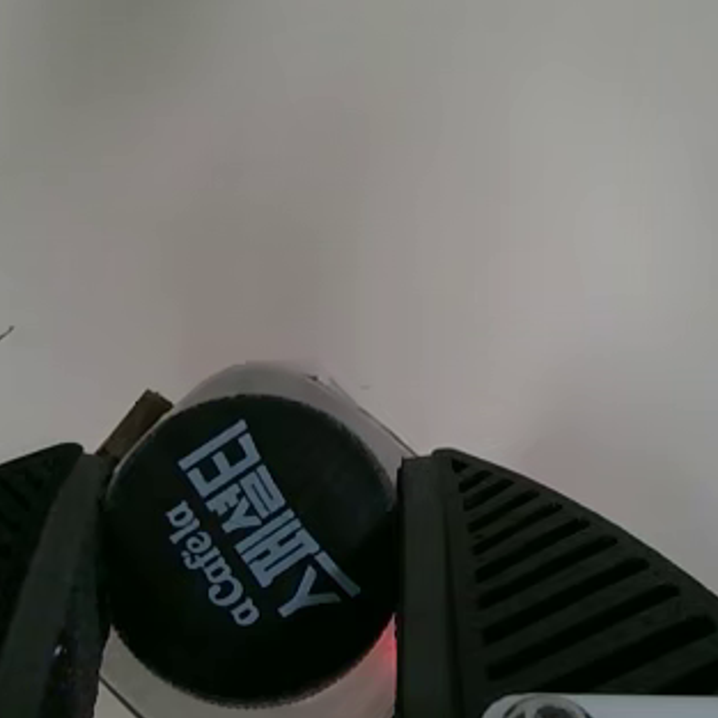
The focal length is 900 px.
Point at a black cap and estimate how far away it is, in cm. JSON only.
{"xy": [251, 514], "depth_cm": 11.5}
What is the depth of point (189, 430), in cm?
11.7
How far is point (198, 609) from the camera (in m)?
0.11
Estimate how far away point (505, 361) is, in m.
0.33
